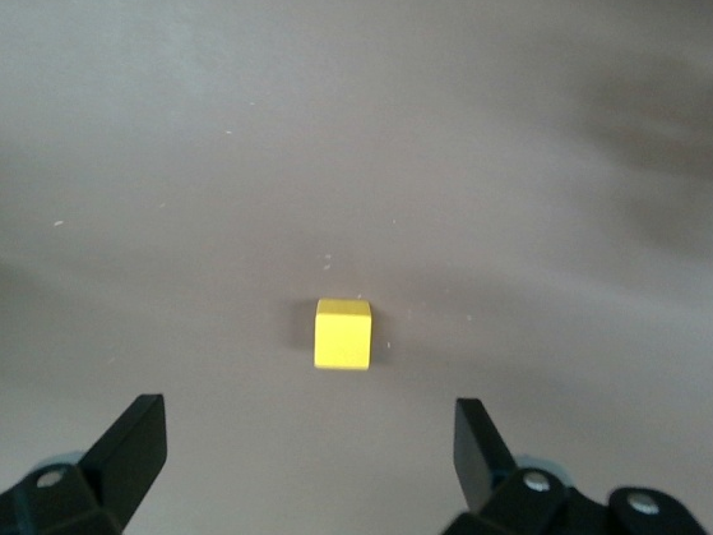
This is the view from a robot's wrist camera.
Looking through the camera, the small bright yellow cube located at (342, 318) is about forty-four centimetres away.
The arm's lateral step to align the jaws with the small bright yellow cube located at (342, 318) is one centimetre to the right.
